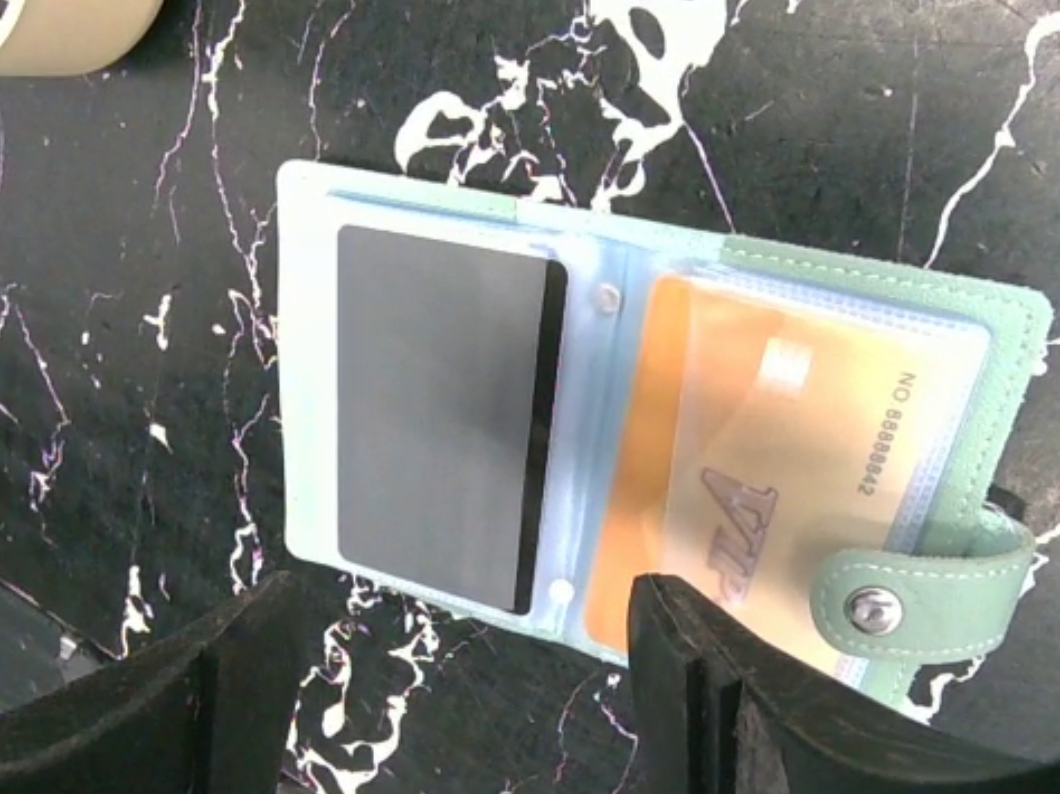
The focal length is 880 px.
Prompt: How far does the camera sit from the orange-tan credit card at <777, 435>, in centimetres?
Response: Around 17.1 centimetres

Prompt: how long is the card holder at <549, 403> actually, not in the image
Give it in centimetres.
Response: Around 15.9 centimetres

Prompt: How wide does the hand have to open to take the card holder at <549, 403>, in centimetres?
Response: Around 9.9 centimetres

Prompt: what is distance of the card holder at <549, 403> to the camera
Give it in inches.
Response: Around 7.4 inches

